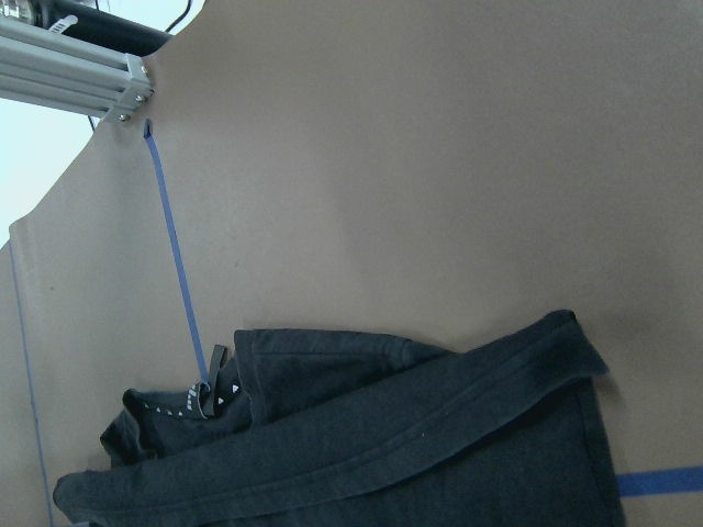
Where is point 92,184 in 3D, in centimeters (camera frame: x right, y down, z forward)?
(-28.1, -8.3, 54.9)

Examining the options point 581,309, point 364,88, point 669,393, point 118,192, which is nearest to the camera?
point 669,393

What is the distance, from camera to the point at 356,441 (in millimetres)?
303

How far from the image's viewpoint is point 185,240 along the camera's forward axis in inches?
17.23

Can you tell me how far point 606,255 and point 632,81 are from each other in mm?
76

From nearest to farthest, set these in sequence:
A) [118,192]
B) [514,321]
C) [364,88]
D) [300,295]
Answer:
1. [514,321]
2. [364,88]
3. [300,295]
4. [118,192]

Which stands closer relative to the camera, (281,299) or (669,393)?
(669,393)

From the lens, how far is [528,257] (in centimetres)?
25.0

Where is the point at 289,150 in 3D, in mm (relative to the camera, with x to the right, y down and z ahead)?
(-44, -78, 356)

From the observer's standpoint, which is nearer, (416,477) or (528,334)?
(528,334)

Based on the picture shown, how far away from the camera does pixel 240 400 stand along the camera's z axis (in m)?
0.385

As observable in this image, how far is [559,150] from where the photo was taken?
0.240 metres

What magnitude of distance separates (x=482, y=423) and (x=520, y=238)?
0.093 metres

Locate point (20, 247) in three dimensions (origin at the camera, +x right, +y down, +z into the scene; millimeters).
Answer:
(-452, -19, 688)

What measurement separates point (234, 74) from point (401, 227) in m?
0.198

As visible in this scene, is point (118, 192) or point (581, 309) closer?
point (581, 309)

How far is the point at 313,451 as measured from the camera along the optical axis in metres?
0.327

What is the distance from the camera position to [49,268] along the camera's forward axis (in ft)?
2.053

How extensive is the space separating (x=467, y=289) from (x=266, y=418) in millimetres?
182

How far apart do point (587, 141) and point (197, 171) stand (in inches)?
12.09

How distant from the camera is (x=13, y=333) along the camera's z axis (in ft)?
2.325

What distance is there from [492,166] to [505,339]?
0.290ft

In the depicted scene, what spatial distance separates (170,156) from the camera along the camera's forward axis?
0.450 m
